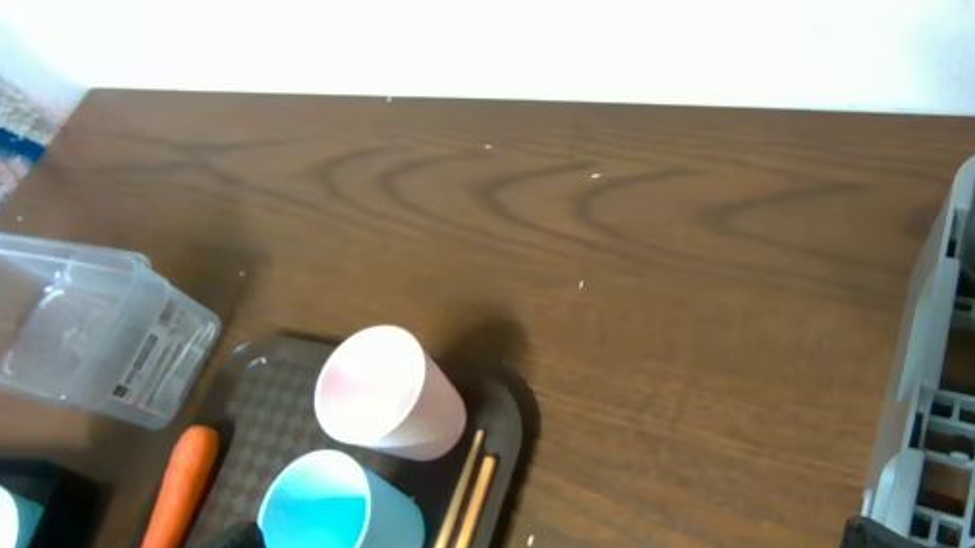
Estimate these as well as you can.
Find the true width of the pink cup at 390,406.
3.7 in
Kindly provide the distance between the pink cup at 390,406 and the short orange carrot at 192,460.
7.9 in
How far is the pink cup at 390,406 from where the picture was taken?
15.9 in
